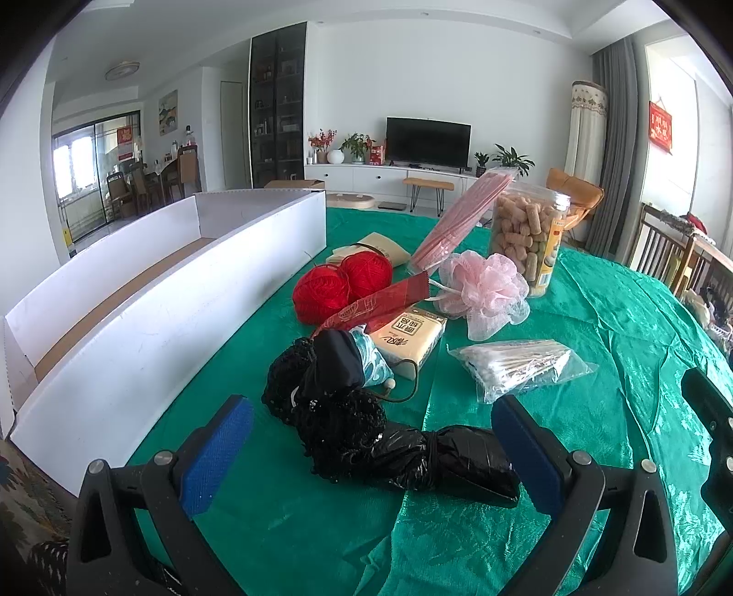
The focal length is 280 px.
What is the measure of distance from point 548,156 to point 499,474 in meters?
3.077

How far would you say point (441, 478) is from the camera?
134mm

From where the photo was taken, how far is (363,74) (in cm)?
214.8

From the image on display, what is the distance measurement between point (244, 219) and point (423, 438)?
1.527ft

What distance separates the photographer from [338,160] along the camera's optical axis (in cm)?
269.6

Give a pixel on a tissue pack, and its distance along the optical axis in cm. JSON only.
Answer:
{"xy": [408, 333], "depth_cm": 24.3}

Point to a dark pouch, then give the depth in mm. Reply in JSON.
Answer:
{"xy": [336, 360], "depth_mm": 118}

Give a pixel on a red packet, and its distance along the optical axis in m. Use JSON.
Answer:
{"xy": [380, 305], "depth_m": 0.212}

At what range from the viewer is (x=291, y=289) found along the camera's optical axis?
34.1 centimetres

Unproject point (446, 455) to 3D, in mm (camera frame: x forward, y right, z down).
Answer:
(138, 42, 77)

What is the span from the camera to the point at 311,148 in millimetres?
2700

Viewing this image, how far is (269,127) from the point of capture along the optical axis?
103.55 inches

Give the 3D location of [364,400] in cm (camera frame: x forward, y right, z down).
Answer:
(13.3, -0.3, 4.1)

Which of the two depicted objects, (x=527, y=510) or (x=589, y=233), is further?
(x=589, y=233)

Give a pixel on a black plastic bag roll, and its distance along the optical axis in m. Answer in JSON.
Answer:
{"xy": [453, 456], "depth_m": 0.136}

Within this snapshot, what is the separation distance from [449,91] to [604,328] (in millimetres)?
2873

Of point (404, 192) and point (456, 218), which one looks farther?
point (404, 192)

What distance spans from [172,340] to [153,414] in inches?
2.55

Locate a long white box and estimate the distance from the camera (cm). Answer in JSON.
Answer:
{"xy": [151, 316], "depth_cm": 16.1}

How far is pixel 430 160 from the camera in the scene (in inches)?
98.33

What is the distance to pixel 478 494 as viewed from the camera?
0.127m

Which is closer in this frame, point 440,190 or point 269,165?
point 440,190

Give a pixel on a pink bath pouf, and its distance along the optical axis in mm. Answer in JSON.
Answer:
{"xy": [483, 288], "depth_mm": 247}
